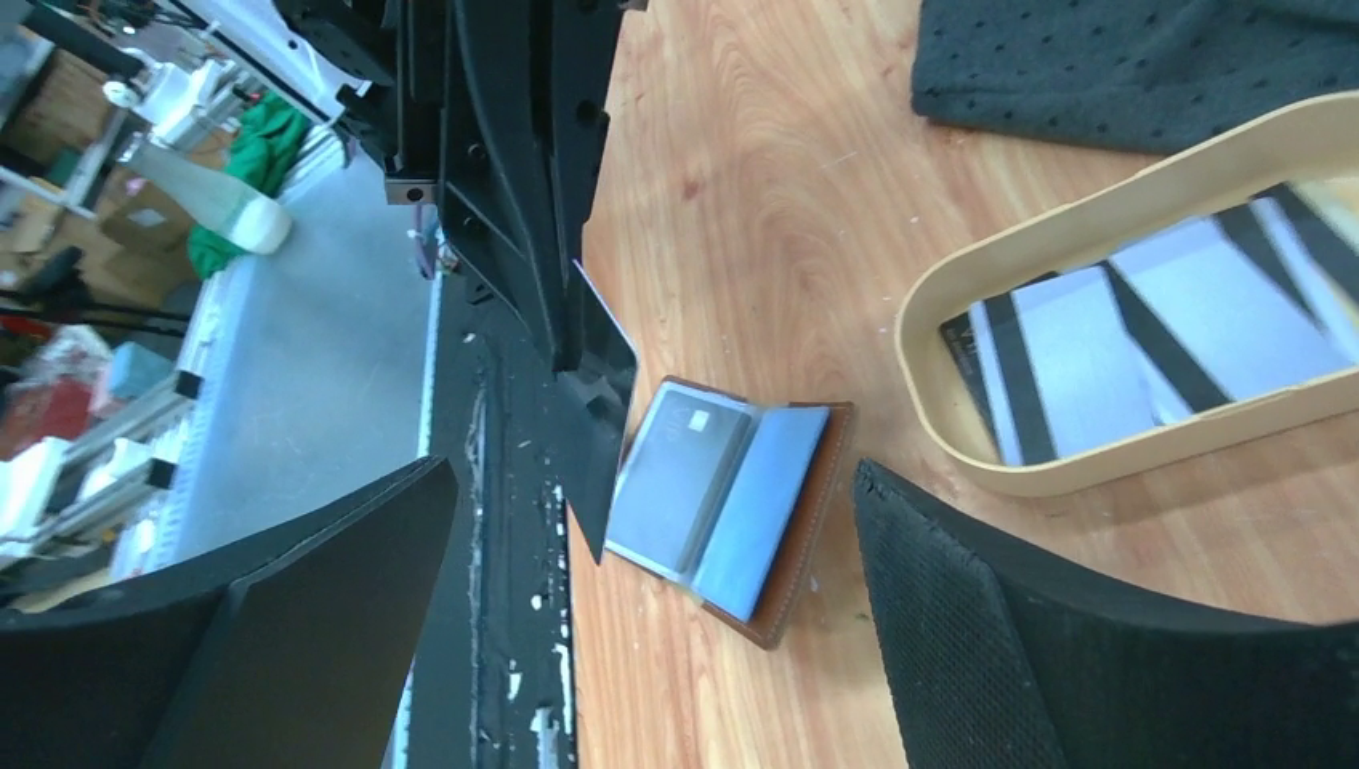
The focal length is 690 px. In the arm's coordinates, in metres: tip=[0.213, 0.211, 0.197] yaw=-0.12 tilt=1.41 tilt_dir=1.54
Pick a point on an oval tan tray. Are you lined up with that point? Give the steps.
Oval tan tray: at (1295, 144)
Where the gripper would land, going straight down: (874, 618)
Offset right in the picture ≈ 0.189 m
Offset up in the picture ≈ 0.146 m
Picture right, in the arm's axes = (cos(yaw), sin(yaw)) = (cos(-0.12), sin(-0.12)) = (0.993, -0.120)
Picture up, in the arm's axes = (-sin(yaw), cos(yaw)) = (0.120, 0.993)
Move = offset right × picture right + offset up × picture up = 0.189 × (0.993, -0.120) + 0.146 × (0.120, 0.993) = (0.205, 0.122) m
Target = tip + move = (0.213, 0.211) + (0.205, 0.122) = (0.418, 0.333) m
Length of the move = √(0.205² + 0.122²) = 0.239 m
Lined up (within 0.02 m)? 0.239 ≥ 0.02, so no
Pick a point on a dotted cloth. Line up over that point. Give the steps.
Dotted cloth: at (1106, 72)
Where the gripper would land, going straight down: (874, 618)
Offset right in the picture ≈ 0.151 m
Offset up in the picture ≈ 0.229 m
Picture right, in the arm's axes = (cos(yaw), sin(yaw)) = (cos(-0.12), sin(-0.12)) = (0.993, -0.120)
Picture up, in the arm's axes = (-sin(yaw), cos(yaw)) = (0.120, 0.993)
Move = offset right × picture right + offset up × picture up = 0.151 × (0.993, -0.120) + 0.229 × (0.120, 0.993) = (0.177, 0.209) m
Target = tip + move = (0.213, 0.211) + (0.177, 0.209) = (0.390, 0.420) m
Length of the move = √(0.177² + 0.209²) = 0.274 m
Lined up before moving (within 0.02 m)? 0.274 ≥ 0.02, so no
